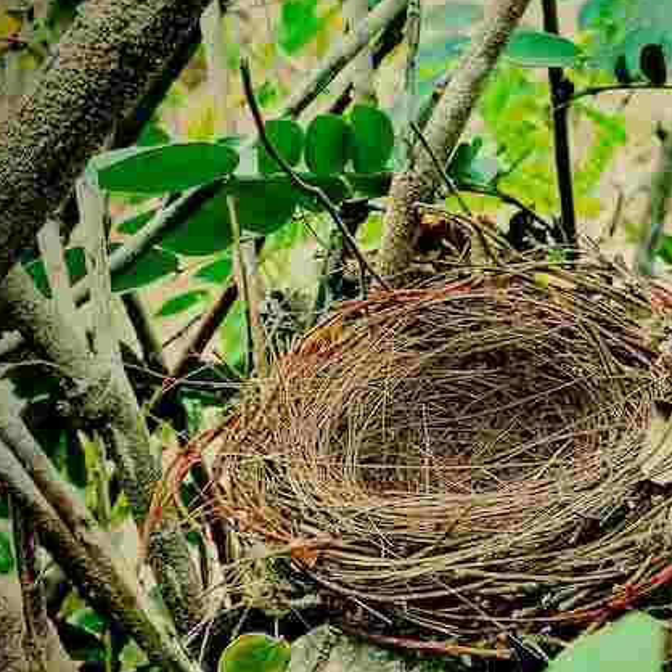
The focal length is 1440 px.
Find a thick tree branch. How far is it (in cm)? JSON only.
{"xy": [119, 430], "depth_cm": 30.0}
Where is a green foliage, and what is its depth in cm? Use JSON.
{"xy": [251, 667], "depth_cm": 27.0}
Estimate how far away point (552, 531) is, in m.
0.343
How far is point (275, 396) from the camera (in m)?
0.379
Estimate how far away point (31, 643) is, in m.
0.224
